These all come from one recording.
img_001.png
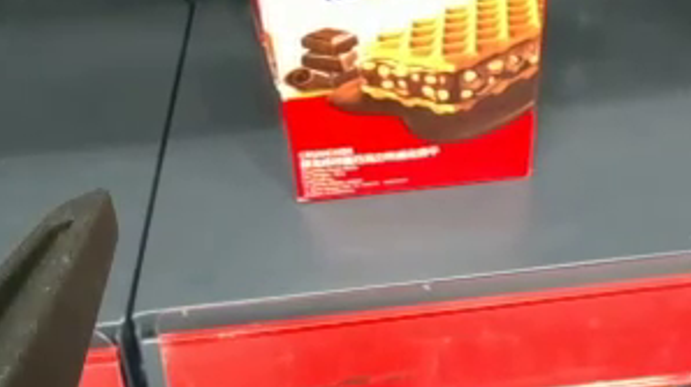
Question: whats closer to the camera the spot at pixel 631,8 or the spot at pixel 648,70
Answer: the spot at pixel 648,70

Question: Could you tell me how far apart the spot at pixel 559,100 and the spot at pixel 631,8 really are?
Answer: 4.4 inches

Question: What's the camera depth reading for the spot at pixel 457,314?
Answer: 10.3 inches

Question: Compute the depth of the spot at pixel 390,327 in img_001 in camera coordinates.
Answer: 10.3 inches

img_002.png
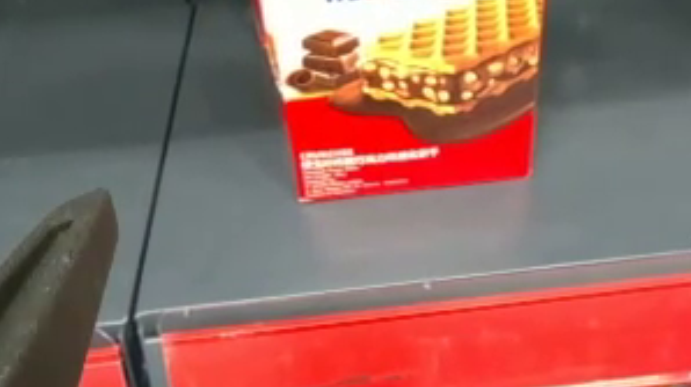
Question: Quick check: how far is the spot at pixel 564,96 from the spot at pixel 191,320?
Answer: 8.3 inches

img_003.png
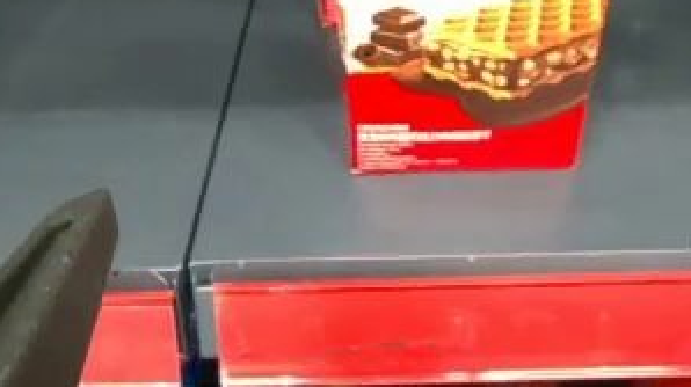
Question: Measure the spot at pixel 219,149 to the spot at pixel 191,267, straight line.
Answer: 3.2 inches

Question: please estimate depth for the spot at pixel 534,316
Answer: 10.8 inches

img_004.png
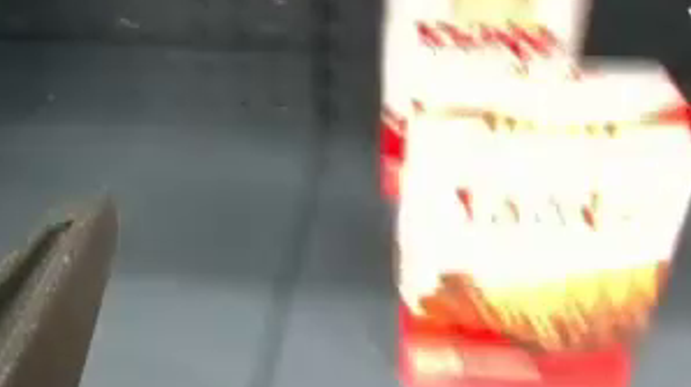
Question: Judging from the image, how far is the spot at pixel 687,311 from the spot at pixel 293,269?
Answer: 8.1 inches

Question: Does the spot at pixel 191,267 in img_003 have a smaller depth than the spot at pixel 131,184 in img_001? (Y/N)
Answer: Y

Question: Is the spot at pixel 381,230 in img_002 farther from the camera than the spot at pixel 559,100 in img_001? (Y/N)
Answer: N

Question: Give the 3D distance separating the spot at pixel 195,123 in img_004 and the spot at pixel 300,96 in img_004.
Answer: 2.9 inches

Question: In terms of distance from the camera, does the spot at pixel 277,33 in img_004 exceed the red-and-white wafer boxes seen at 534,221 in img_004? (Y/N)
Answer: Y

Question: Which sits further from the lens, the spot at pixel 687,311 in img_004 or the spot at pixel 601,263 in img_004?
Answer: the spot at pixel 687,311 in img_004

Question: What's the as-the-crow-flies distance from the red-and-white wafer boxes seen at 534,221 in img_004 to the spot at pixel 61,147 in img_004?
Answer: 13.4 inches

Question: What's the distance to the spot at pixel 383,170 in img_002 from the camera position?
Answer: 12.2 inches

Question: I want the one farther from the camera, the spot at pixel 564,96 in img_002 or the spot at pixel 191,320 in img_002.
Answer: the spot at pixel 564,96 in img_002

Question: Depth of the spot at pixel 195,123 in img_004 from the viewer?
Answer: 20.8 inches

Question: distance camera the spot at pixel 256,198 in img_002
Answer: 12.6 inches

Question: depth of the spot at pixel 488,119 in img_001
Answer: 12.0 inches

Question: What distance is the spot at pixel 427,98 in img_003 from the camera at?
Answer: 12.1 inches

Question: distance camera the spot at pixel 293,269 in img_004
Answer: 16.0 inches

